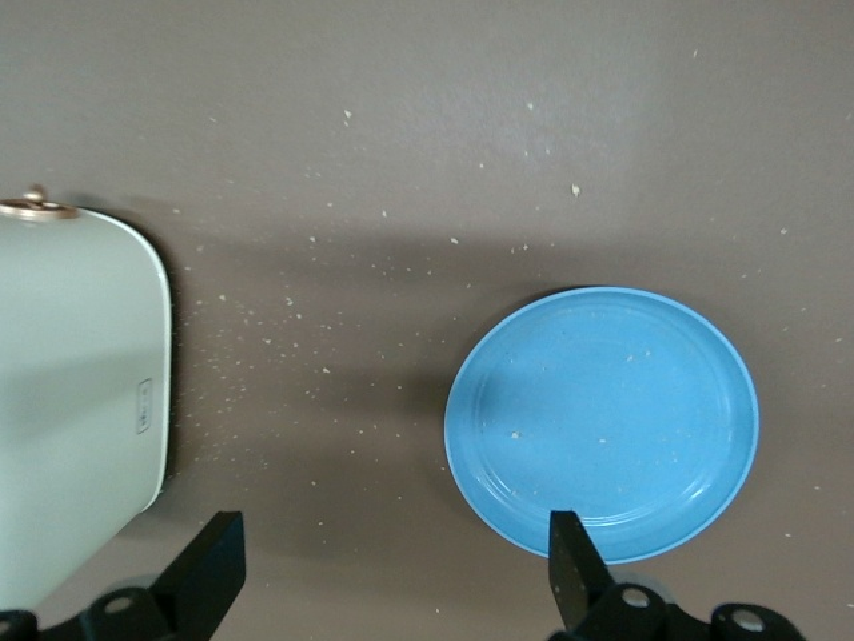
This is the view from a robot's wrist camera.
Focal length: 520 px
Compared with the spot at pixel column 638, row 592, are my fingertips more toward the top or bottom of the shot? The fingertips are closer to the top edge than the spot at pixel column 638, row 592.
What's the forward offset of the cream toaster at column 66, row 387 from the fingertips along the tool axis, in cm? The cream toaster at column 66, row 387 is 10.5 cm ahead.
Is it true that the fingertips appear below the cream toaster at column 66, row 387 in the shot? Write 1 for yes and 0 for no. 1.
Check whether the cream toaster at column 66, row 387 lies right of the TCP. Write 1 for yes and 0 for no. 0
